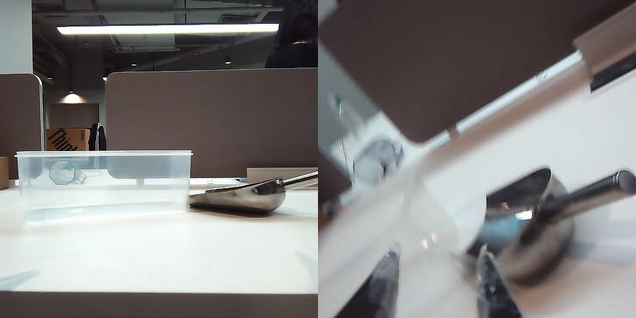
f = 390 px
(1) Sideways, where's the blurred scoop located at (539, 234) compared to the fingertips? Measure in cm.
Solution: right: 6.3
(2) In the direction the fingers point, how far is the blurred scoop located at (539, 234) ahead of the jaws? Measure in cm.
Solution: 17.6
